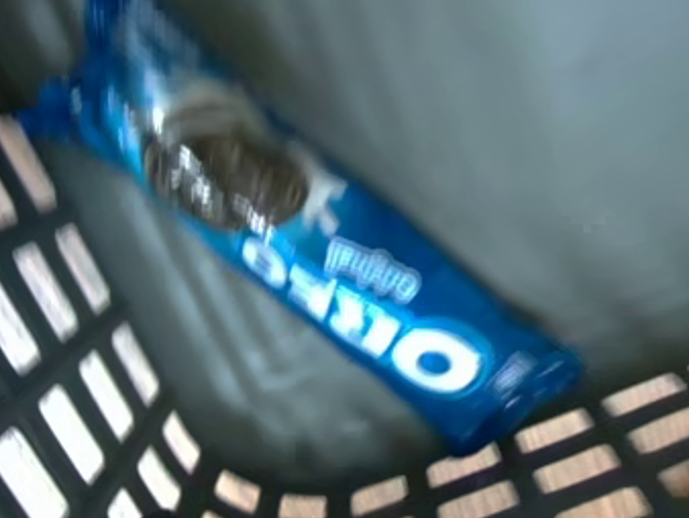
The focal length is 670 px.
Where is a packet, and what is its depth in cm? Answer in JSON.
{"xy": [151, 100], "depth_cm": 19.7}
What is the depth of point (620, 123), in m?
0.24
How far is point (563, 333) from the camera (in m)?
0.26
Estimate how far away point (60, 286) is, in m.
0.20
